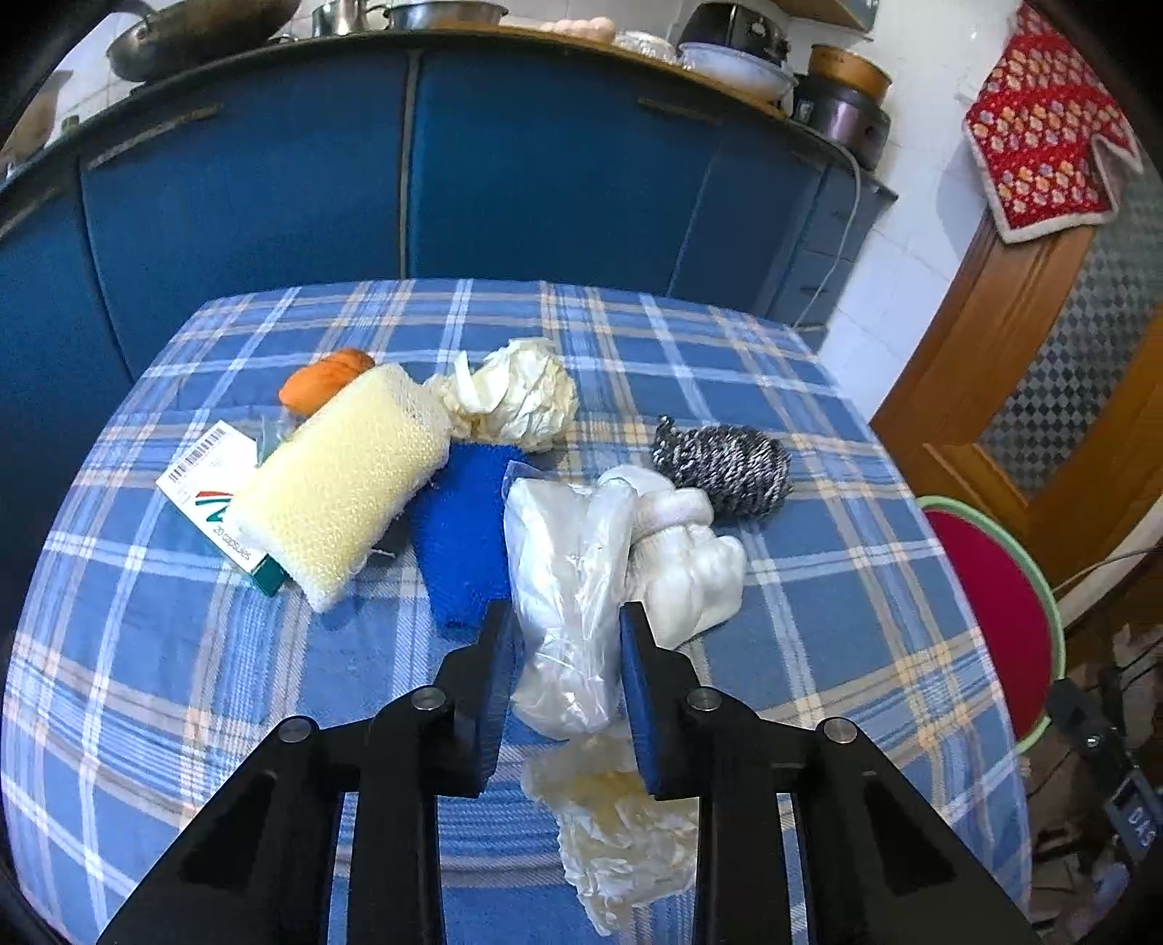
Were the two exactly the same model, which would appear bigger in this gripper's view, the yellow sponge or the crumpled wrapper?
The crumpled wrapper.
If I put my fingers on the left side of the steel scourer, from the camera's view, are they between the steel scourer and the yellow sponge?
Yes.
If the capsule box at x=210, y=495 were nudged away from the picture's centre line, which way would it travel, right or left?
Left.
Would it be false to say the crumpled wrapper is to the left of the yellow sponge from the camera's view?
Yes.
